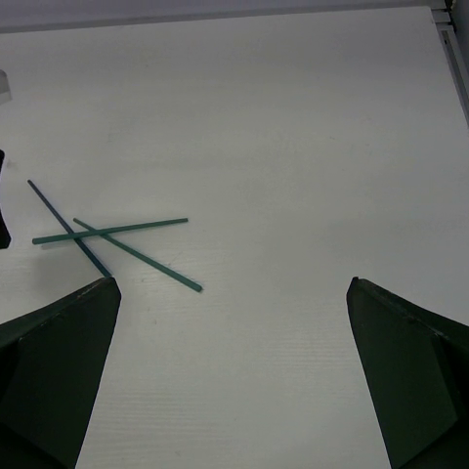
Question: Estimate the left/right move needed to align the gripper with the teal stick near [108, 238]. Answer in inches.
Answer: For the teal stick near [108, 238]: 5.8 in to the left.

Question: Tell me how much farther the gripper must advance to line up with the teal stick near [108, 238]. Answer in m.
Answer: About 0.216 m.

